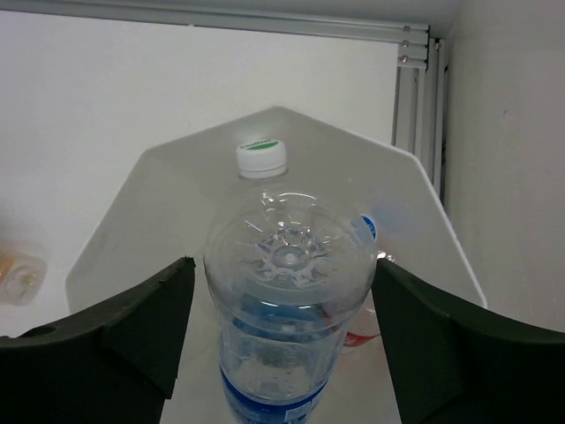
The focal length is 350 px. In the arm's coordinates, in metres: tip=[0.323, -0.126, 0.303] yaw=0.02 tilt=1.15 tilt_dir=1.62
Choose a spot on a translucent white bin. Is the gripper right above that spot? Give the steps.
Translucent white bin: at (155, 223)
Where the gripper would land: (284, 269)
Offset right in the picture ≈ -0.085 m
Offset up in the picture ≈ 0.039 m
Picture right, in the arm's axes = (cos(yaw), sin(yaw)) = (cos(0.02), sin(0.02)) = (1.000, 0.020)
Picture up, in the arm's axes = (-sin(yaw), cos(yaw)) = (-0.020, 1.000)
Move = offset right · picture right + offset up · picture up = -0.085 · (1.000, 0.020) + 0.039 · (-0.020, 1.000) = (-0.086, 0.037) m
Target = tip + move = (0.323, -0.126) + (-0.086, 0.037) = (0.237, -0.089) m
Distance to move = √((-0.086)² + 0.037²) = 0.094 m
Lined up (within 0.02 m)? 0.094 ≥ 0.02, so no
